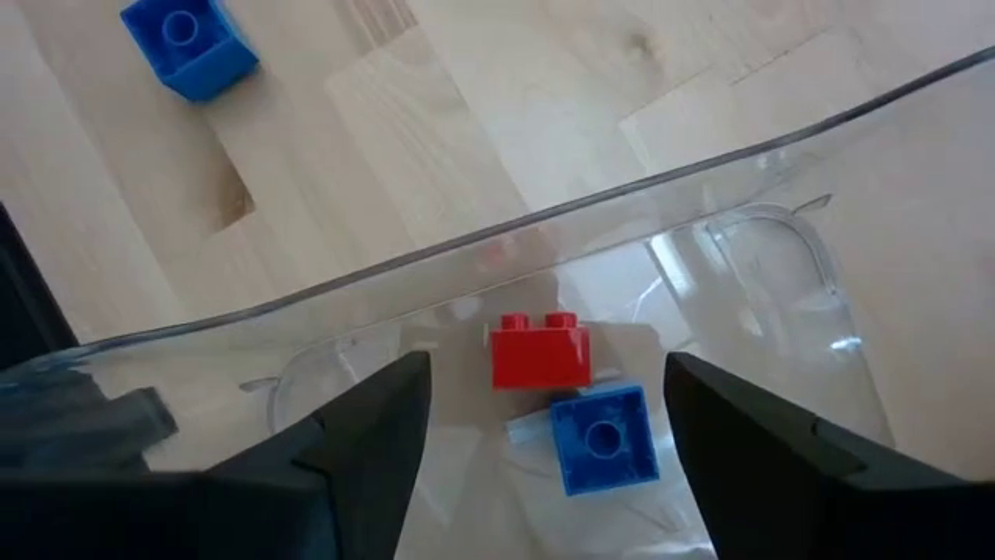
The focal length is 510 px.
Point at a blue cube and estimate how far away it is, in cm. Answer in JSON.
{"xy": [603, 439], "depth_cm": 17.3}
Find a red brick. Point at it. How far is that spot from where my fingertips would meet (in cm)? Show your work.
Where the fingertips would meet: at (549, 368), depth ≈ 10.9 cm
Red brick: at (541, 350), depth ≈ 16.7 cm
Forward = object depth - fingertip depth = 16.7 - 10.9 = 5.8 cm
Right of the fingertips ≈ 0.3 cm
Down from the fingertips ≈ 0.4 cm
Straight-line distance = sqrt(forward^2 + right^2 + down^2) = sqrt(5.8^2 + 0.3^2 + 0.4^2) = 5.8 cm
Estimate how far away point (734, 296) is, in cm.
19.6
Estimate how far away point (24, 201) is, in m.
0.207
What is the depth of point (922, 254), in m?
0.195
